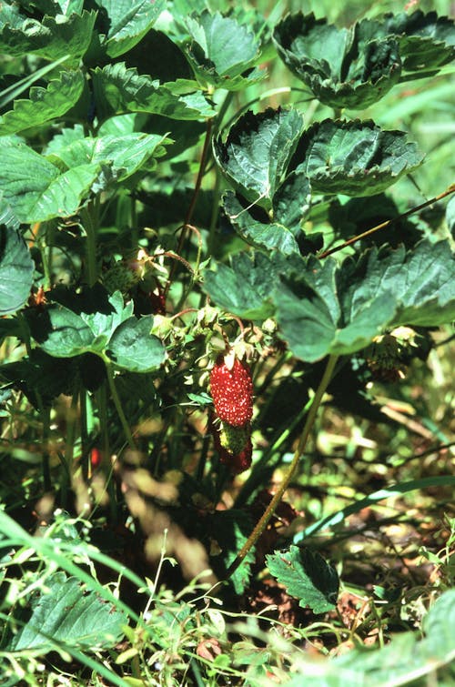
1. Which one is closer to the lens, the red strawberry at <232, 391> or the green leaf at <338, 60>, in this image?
The red strawberry is closer.
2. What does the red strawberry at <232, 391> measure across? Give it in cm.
Around 1.6 centimetres across.
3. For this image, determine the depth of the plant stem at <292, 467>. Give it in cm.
About 49.5 centimetres from the camera.
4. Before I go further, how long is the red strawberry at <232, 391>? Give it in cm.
About 2.9 centimetres.
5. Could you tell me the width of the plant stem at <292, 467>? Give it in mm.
Around 3 millimetres, I'd say.
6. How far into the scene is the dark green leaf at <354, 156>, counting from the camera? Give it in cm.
It's 51.5 centimetres away.
